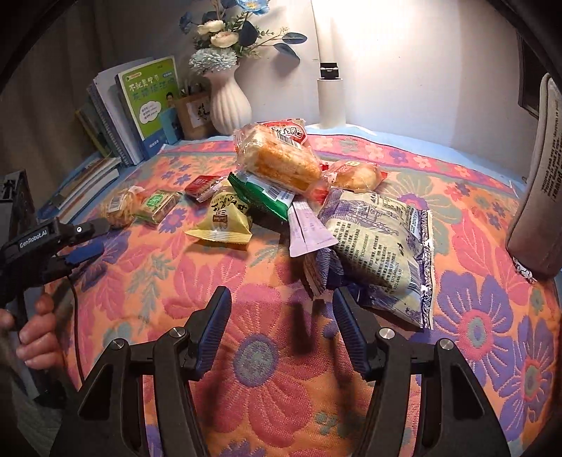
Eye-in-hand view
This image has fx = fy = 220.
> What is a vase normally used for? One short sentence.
It is used to hold and display flowers.
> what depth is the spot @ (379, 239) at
Around 12.7 cm.
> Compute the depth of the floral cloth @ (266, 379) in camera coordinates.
Somewhere near 11.3 cm.
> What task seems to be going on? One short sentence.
Grippers seem to be about to pick up or sort packaged items on a table.
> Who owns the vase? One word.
Unknown
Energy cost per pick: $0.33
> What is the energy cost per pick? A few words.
$0.33 per pick
